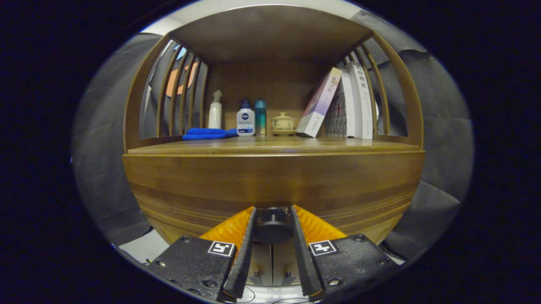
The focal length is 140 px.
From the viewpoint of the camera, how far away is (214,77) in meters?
0.420

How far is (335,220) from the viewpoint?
140 mm

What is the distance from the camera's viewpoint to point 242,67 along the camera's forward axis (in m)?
0.416

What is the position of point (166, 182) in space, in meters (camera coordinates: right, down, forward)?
(-0.139, 0.042, 0.131)

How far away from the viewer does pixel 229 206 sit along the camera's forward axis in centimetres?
13.6

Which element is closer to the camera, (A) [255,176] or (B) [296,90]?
(A) [255,176]

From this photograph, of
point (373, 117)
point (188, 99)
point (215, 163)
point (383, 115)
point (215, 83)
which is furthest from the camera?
point (215, 83)

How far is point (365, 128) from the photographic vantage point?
282mm

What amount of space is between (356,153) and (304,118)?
11.05 inches

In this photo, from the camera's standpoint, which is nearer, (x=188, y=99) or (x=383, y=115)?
(x=383, y=115)

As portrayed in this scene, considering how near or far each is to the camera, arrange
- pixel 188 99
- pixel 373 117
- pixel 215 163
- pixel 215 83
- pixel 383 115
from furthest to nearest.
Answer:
pixel 215 83 → pixel 188 99 → pixel 373 117 → pixel 383 115 → pixel 215 163

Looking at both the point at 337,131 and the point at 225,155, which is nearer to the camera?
the point at 225,155

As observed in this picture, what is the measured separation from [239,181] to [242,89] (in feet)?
1.445

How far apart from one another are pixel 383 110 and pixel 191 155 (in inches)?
15.29

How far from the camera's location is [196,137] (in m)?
0.317

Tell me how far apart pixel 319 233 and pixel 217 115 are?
0.455 m

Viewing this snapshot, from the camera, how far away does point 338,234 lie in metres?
0.074

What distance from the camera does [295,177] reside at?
13.0 centimetres

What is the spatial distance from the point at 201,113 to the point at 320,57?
1.710ft

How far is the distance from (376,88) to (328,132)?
0.246 metres

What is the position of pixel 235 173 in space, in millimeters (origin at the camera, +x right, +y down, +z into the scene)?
(-38, 22, 130)

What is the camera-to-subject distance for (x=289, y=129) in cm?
39.2

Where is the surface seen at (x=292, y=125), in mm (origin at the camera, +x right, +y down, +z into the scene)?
(55, -100, 399)
